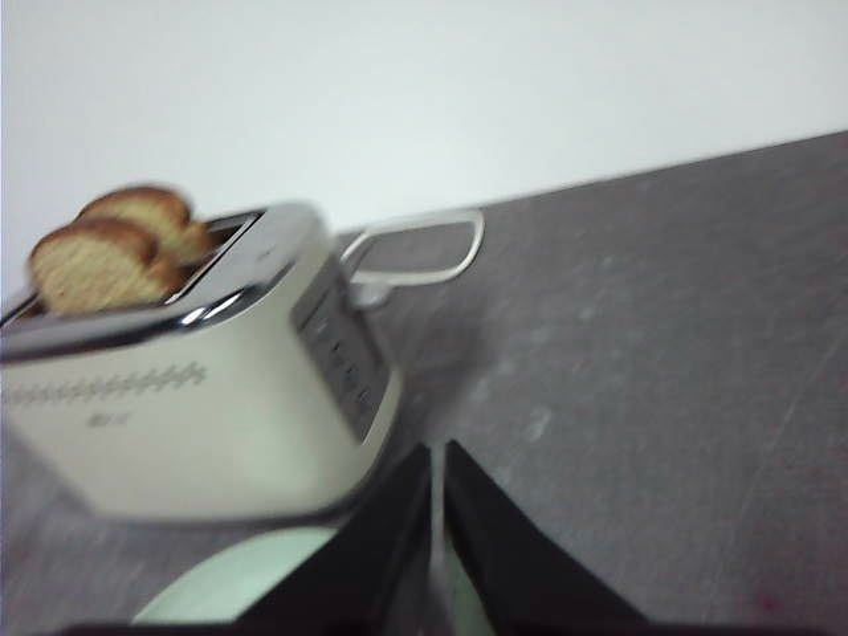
The toaster sits, compared with the bread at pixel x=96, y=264, to the right in the photo.
Shifting the mint-green plate at pixel x=219, y=588 onto where the bread at pixel x=96, y=264 is means going, along the camera's axes, 3 in left, 8 in up and 1 in back.
Sliding the mint-green plate at pixel x=219, y=588 over to the toaster would move it in the image in this vertical direction: up.
